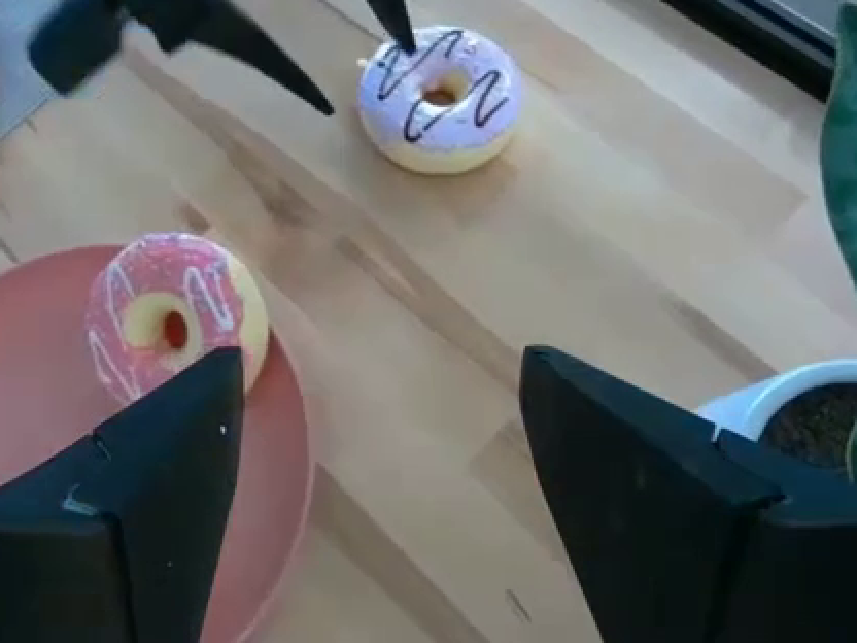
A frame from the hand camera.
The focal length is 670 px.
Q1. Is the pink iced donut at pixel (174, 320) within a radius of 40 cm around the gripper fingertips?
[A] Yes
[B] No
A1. [A] Yes

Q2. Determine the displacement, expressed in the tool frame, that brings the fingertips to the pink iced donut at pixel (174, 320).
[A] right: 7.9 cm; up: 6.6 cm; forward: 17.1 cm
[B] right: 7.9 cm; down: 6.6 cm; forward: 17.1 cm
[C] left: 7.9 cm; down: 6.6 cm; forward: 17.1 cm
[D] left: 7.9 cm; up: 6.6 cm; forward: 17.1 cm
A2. [C] left: 7.9 cm; down: 6.6 cm; forward: 17.1 cm

